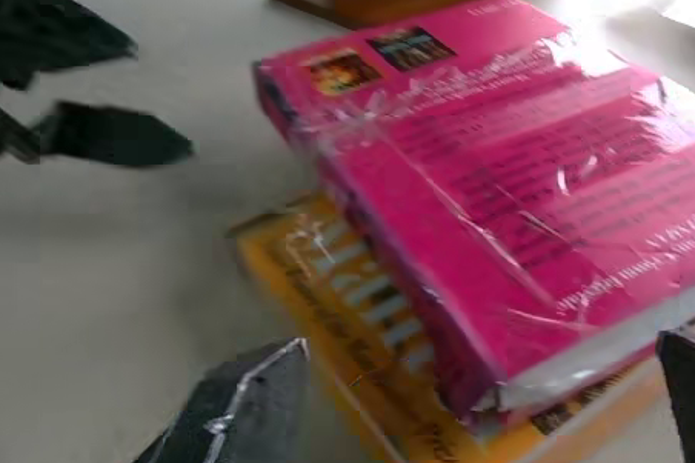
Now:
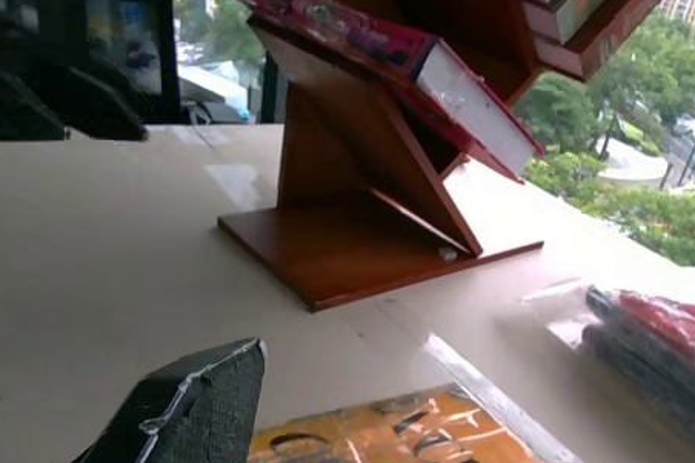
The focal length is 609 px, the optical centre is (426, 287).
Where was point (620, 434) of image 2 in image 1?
out of view
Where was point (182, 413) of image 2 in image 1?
on the gripper
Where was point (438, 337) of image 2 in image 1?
hidden
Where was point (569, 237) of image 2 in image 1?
out of view
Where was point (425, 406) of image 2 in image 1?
hidden
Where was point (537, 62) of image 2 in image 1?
out of view
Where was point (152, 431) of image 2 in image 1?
on the gripper
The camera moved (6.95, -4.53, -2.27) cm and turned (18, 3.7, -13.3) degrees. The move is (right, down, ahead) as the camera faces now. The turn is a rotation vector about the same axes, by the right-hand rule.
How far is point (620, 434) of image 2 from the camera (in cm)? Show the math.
In image 1: out of view, so can't triangulate
Estimated depth ~ 40.2 cm
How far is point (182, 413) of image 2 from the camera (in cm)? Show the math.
In image 1: it moves with the camera, so can't triangulate
Estimated depth ~ 7.2 cm
